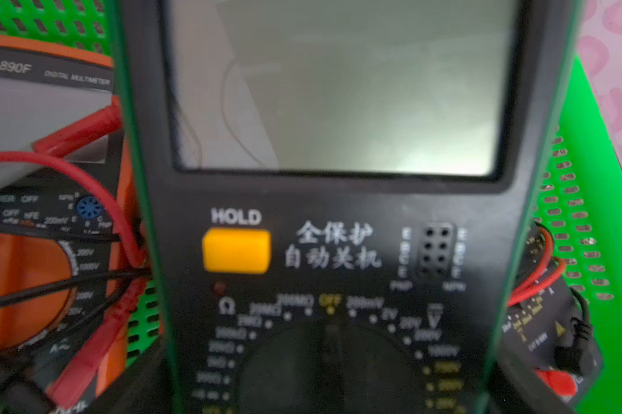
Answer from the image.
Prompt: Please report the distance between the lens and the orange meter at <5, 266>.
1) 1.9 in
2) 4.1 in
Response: 2

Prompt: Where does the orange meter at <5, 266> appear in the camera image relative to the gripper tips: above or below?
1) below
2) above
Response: 2

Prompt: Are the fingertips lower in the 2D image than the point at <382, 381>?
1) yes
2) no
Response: 2

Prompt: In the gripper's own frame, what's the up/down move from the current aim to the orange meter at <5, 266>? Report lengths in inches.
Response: up by 0.4 in

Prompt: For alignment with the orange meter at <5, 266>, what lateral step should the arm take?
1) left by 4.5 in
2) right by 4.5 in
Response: 1

